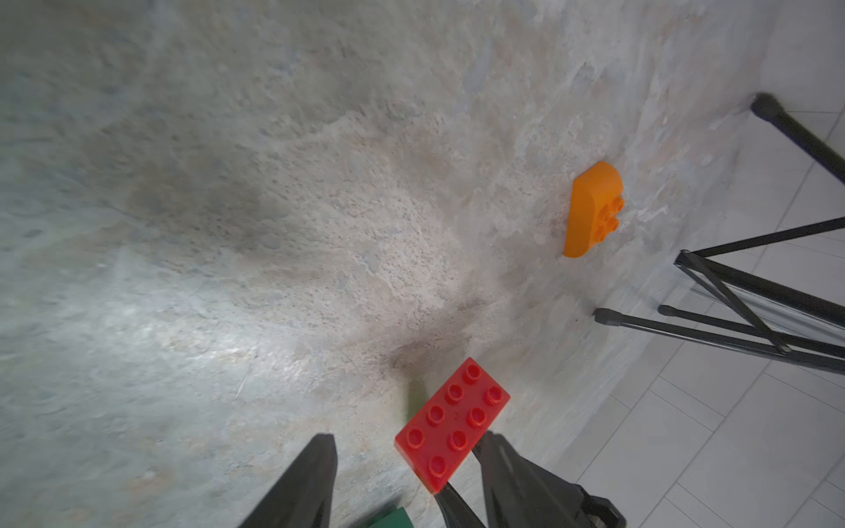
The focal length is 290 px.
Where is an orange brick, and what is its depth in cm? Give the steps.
Pixel: (591, 211)
Endpoints: (570, 207), (618, 213)
Size in the image = √((618 - 570)² + (213 - 207)²) = 48 px
Real size ≈ 3.4 cm
Depth = focal length · real size / size in the image = 290 · 3.4 / 48 = 20.5 cm
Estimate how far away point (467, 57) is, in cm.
11.8
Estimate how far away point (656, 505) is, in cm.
59.3
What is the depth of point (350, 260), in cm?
13.2
